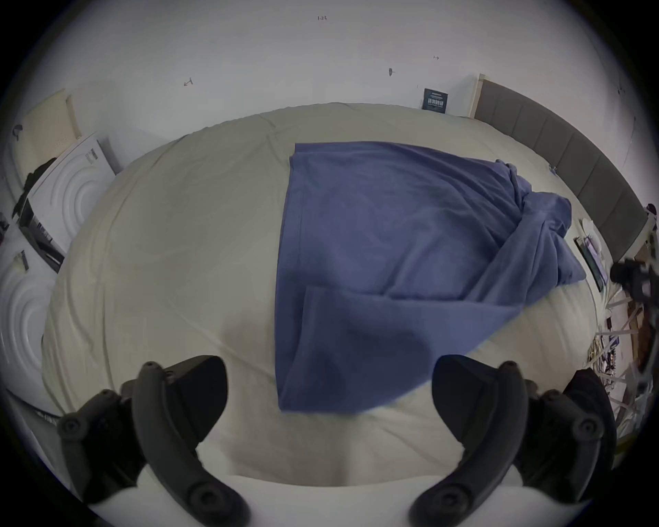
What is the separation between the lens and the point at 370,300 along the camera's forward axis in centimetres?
16.2

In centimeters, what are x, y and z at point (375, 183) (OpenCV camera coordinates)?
(6.7, -11.8, 26.5)

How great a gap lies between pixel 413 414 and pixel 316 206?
0.791 feet

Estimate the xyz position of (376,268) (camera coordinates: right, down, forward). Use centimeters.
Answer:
(4.5, 0.4, 18.8)

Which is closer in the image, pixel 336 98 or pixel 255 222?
pixel 255 222

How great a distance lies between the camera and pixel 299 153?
12.29 inches

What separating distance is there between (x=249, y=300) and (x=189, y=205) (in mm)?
222

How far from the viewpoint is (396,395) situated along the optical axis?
124 millimetres

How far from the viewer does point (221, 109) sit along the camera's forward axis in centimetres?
64.3

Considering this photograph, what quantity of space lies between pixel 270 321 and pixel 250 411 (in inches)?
3.17

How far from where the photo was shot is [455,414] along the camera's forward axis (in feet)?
0.164

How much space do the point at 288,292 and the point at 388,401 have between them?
4.98 inches

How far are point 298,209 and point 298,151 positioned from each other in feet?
0.530

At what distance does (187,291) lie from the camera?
0.175 m

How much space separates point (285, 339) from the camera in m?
0.150

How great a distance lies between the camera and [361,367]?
135 millimetres

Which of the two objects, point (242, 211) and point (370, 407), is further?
point (242, 211)

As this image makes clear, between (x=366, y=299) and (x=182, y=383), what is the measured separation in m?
0.144

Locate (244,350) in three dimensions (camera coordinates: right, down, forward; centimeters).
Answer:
(-7.3, 7.4, 14.6)

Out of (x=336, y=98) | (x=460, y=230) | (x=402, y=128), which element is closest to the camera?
(x=460, y=230)

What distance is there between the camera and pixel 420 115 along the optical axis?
0.598 meters

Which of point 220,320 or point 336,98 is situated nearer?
point 220,320

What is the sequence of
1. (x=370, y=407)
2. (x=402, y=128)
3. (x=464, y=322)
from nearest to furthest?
1. (x=370, y=407)
2. (x=464, y=322)
3. (x=402, y=128)
